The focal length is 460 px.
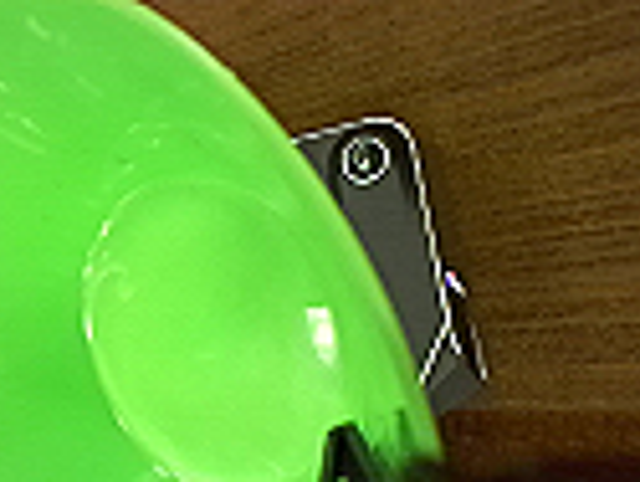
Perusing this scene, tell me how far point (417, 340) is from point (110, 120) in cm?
46.9

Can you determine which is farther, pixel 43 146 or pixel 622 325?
pixel 622 325

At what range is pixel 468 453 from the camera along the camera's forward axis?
2.652 ft

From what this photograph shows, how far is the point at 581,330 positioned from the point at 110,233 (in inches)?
29.25

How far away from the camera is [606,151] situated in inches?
28.03

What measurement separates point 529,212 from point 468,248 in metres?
0.107

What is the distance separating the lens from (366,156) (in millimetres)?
613

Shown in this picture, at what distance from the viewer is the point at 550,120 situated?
2.424 ft

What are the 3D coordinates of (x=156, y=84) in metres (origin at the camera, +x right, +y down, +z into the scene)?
(-0.045, -0.043, 0.125)

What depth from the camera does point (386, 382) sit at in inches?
4.42

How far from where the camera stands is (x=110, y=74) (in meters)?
0.129

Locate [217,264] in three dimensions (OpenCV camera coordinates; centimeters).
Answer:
(-3.7, 0.8, 16.3)

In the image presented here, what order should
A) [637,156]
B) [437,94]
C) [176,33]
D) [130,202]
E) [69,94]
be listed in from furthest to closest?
[437,94] > [637,156] > [130,202] > [69,94] > [176,33]

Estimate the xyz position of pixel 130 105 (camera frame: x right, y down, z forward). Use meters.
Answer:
(-0.058, -0.042, 0.138)

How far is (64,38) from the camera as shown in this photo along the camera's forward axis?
12.1cm

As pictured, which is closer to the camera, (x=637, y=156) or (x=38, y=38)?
(x=38, y=38)

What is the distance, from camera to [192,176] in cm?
15.7

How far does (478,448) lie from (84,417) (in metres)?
0.774

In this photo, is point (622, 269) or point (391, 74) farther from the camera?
point (391, 74)

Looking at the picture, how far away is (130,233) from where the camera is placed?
0.170 m

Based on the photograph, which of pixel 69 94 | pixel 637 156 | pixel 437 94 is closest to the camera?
pixel 69 94

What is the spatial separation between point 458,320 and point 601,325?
11.74 inches

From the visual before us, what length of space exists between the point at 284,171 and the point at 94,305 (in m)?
0.109
